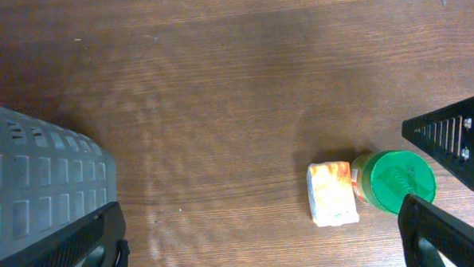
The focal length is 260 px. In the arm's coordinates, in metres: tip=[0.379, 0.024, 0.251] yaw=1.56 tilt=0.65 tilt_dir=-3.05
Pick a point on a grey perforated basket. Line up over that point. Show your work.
Grey perforated basket: at (57, 168)
Spot straight below the gripper: (269, 185)
Offset right in the image: about -0.195 m
Offset up in the image: about 0.018 m
Image right, in the arm's axes = (cos(yaw), sin(yaw)) = (cos(1.56), sin(1.56)) = (0.011, 1.000)
Image up, in the arm's axes = (-sin(yaw), cos(yaw)) = (-1.000, 0.011)
Move = offset right * image right + offset up * image up = -0.195 * (0.011, 1.000) + 0.018 * (-1.000, 0.011) = (-0.020, -0.195) m
Target = tip + move = (0.379, 0.024) + (-0.020, -0.195) = (0.359, -0.171) m
Length of the move = sqrt((-0.020)^2 + (-0.195)^2) = 0.196 m
Lined up to begin with (within 0.02 m)? 0.196 >= 0.02, so no
